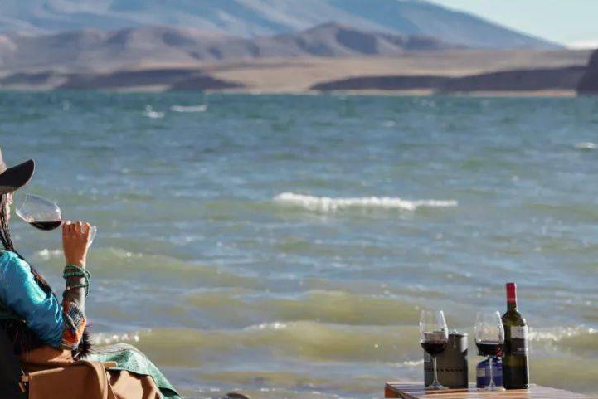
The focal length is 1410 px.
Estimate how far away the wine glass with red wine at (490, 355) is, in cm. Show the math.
Edges: (488, 313), (488, 389)
Real span ≈ 32.8 cm
Span in the image = 389 - 313 = 76 px
Distance from the camera = focal length × real span / span in the image = 1410 × 32.8 / 76 = 608.5 cm
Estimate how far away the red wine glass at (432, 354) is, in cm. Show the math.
Edges: (432, 310), (435, 389)
Real span ≈ 33.7 cm
Span in the image = √((435 - 432)² + (389 - 310)²) = 79 px
Distance from the camera = focal length × real span / span in the image = 1410 × 33.7 / 79 = 601.5 cm
